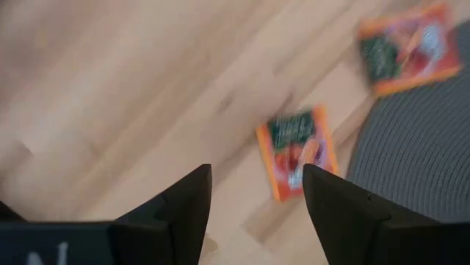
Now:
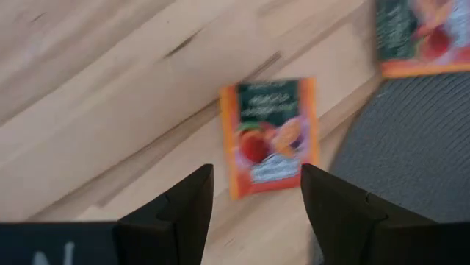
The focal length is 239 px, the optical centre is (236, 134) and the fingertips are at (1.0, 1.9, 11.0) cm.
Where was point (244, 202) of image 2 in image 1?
[285, 205]
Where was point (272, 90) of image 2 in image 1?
[293, 121]
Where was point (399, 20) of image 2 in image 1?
[382, 51]
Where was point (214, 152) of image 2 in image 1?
[259, 172]
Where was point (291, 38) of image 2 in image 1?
[301, 82]
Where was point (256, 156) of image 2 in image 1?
[289, 170]
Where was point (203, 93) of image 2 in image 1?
[244, 131]
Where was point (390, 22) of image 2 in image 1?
[375, 54]
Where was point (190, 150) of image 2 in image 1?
[242, 173]
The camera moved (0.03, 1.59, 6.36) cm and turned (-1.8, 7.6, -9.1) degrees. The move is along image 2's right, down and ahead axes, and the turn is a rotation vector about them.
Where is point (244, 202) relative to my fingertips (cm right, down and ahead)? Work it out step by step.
Match in image 1: (285, 205)
Lens distortion: small
Corrected for the turn = (285, 205) rotated by (1.8, -7.6, 9.1) degrees = (242, 200)
Shift in x = 242 - 244 = -2 px, too small to triangulate
Depth by eye ≈ 16.8 cm
Right of the camera = (x - centre x) × depth / focal length = (244 - 236) × 16.8 / 239 = 0.6 cm
Down from the camera = (y - centre y) × depth / focal length = (202 - 134) × 16.8 / 239 = 4.8 cm
Offset = (right, down, depth) - fingertips = (0.6, 4.8, 16.8) - (1.0, 1.9, 11.0) = (-0.4, 2.9, 5.8) cm
If I closed now, would that point be between the fingertips? no
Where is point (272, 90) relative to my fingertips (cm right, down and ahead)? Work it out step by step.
Match in image 1: (293, 121)
Lens distortion: small
Corrected for the turn = (293, 121) rotated by (1.8, -7.6, 9.1) degrees = (262, 120)
Shift in y = 120 - 90 = 30 px
Pixels from centre = 120 - 134 = -14 px
Depth = (focal length × move down - pixels from centre × move ahead) / shift = (239 × 1.59 - (-14) × 6.36) / 30 = (380.01 - (-89.04)) / 30 = 469.05 / 30 = 15.6 cm
Right of the camera = (x - centre x) × depth / focal length = (272 - 236) × 15.6 / 239 = 2.3 cm
Down from the camera = (y - centre y) × depth / focal length = (90 - 134) × 15.6 / 239 = -2.9 cm
Offset = (right, down, depth) - fingertips = (2.3, -2.9, 15.6) - (1.0, 1.9, 11.0) = (1.3, -4.8, 4.6) cm
If I closed now, would that point be between the fingertips? no
